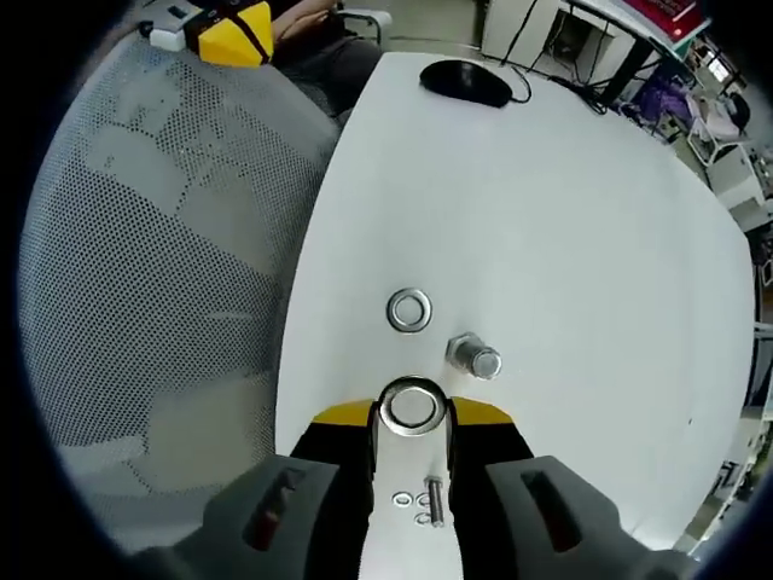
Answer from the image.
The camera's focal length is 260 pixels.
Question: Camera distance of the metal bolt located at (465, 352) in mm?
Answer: 165 millimetres

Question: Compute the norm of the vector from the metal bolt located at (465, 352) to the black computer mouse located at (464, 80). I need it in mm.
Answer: 293 millimetres

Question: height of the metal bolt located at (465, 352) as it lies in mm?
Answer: 68 millimetres

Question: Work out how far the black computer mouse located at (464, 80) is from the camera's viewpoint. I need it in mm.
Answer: 220 millimetres

